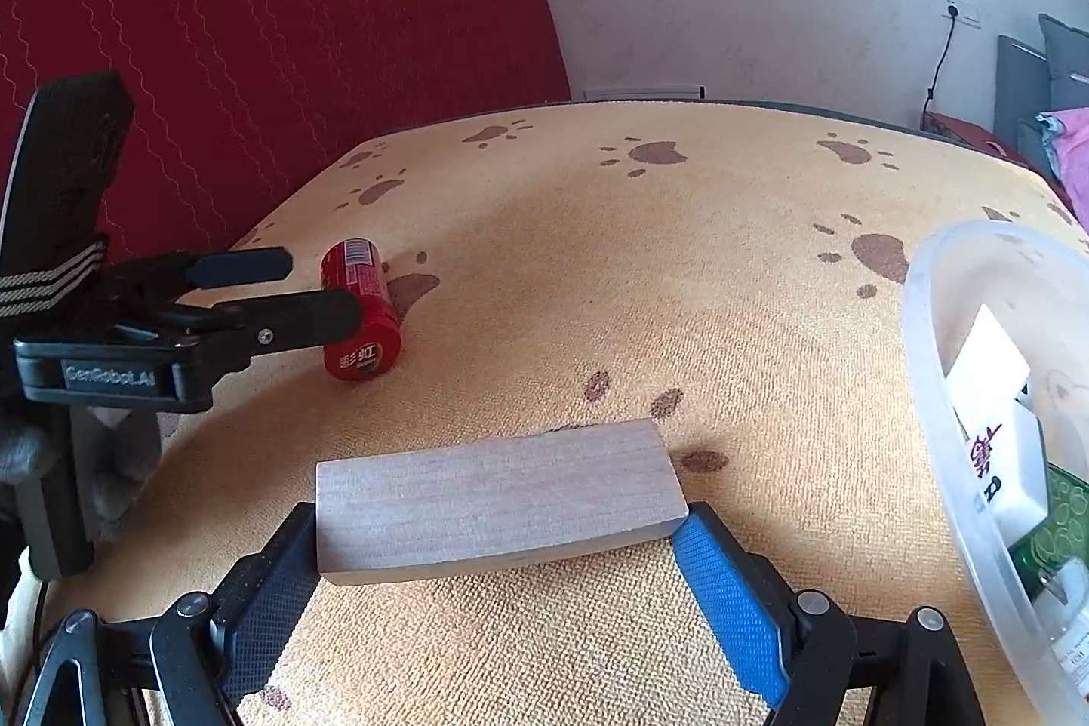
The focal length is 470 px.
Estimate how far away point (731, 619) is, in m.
0.076
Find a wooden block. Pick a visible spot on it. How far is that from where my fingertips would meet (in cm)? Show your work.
Where the fingertips would meet: pixel (509, 506), depth ≈ 12.9 cm
Wooden block: pixel (492, 504), depth ≈ 10.5 cm
Forward = object depth − fingertip depth = 10.5 − 12.9 = -2.4 cm
Right of the fingertips ≈ -0.4 cm
Down from the fingertips ≈ -0.7 cm
Total distance = √(forward² + right² + down²) = √((-2.4)² + (-0.4)² + (-0.7)²) = 2.5 cm
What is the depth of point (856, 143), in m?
0.240
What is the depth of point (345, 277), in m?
0.203
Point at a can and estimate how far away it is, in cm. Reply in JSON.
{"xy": [353, 262], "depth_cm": 21.4}
